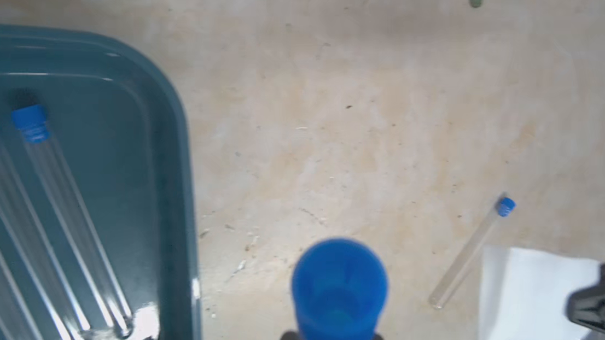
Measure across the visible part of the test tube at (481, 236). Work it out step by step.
Physical size ≈ 15.8 cm
Opposite edges: (432, 306), (509, 197)
Apparent size = √((509 - 432)² + (306 - 197)²) = 133 px
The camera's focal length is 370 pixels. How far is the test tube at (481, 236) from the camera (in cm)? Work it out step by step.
Depth = focal length · physical size / apparent size = 370 · 15.8 / 133 = 44.0 cm
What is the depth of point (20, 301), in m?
0.23
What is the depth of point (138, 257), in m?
0.26
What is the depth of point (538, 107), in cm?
48.5
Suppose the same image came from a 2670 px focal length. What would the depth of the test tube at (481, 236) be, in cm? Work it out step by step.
Depth = focal length · physical size / apparent size = 2670 · 15.8 / 133 = 317.2 cm
